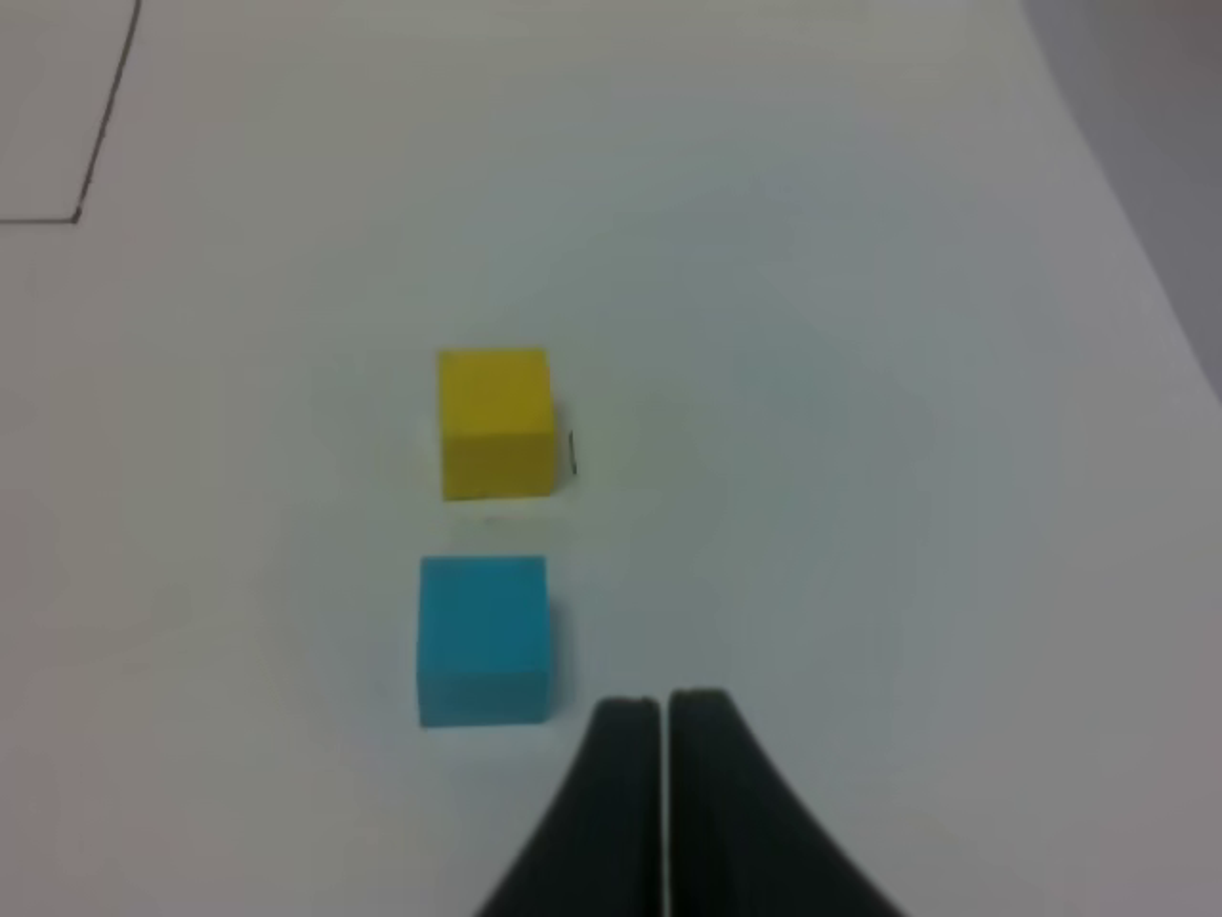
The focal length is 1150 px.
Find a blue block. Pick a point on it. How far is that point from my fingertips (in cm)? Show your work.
Where the fingertips would meet: pixel (651, 761), depth ≈ 12.0 cm
Blue block: pixel (485, 616), depth ≈ 34.3 cm
Forward = object depth − fingertip depth = 34.3 − 12.0 = 22.3 cm
Right of the fingertips ≈ -4.1 cm
Down from the fingertips ≈ 1.4 cm
Straight-line distance = √(forward² + right² + down²) = √(22.3² + (-4.1)² + 1.4²) = 22.7 cm
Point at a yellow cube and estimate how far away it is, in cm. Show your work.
Pixel: (499, 419)
Opposite edges: (495, 351), (501, 498)
Size in pixels = √((501 − 495)² + (498 − 351)²) = 147 px
Real size ≈ 5.2 cm
Distance = focal length × real size ÷ size in pixels = 1150 × 5.2 ÷ 147 = 40.7 cm
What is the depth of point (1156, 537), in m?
0.425
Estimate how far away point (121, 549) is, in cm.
38.9
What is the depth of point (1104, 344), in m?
0.487
